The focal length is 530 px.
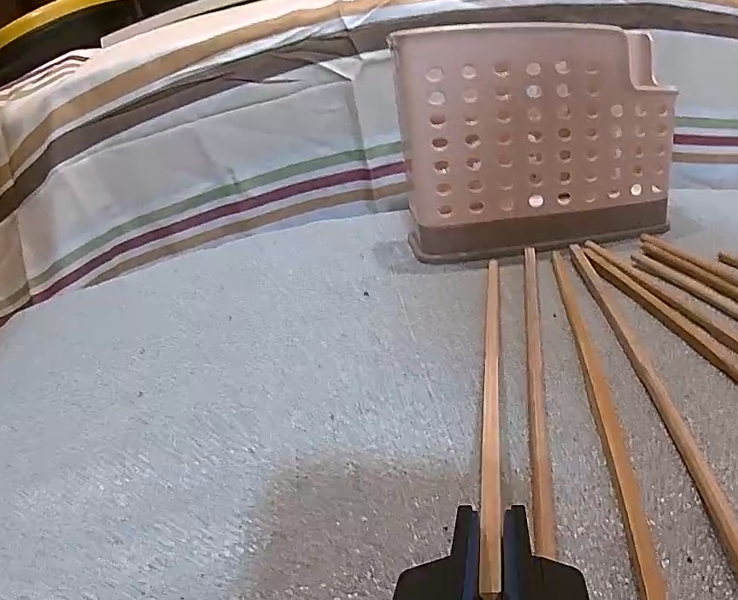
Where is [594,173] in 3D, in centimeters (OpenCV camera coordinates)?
(14.1, -8.7, 31.4)

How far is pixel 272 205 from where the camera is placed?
1.779ft

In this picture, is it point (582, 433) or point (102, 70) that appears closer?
point (582, 433)

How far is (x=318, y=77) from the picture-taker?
48.3 cm

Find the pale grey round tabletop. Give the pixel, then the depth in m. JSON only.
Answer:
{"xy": [150, 440], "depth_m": 0.224}

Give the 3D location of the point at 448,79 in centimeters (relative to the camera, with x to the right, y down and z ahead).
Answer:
(3.9, -12.8, 28.5)

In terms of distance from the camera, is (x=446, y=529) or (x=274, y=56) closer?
(x=446, y=529)

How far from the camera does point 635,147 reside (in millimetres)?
307

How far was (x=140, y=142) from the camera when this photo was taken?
1.678 ft

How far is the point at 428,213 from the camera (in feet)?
1.071

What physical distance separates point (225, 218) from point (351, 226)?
0.195 metres

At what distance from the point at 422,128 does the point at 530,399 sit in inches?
7.05

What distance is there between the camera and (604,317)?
243mm

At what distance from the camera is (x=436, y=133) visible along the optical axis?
0.990 ft

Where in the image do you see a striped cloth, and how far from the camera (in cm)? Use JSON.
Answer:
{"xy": [193, 167], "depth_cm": 52.4}

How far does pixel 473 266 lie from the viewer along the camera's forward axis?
1.046 ft

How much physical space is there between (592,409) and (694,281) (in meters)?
0.136

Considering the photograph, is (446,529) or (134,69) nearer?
(446,529)

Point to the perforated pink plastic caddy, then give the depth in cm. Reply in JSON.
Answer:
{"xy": [535, 141], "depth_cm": 30.2}

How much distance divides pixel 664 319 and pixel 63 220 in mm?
590
